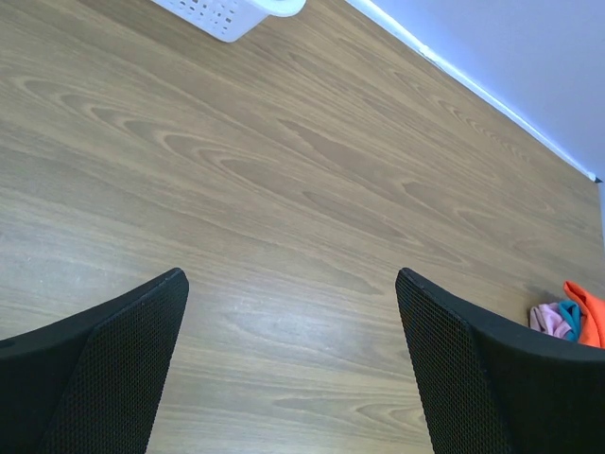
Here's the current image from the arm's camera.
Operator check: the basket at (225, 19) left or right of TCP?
Left.
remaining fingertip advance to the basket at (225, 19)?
Approx. 11.8 in.
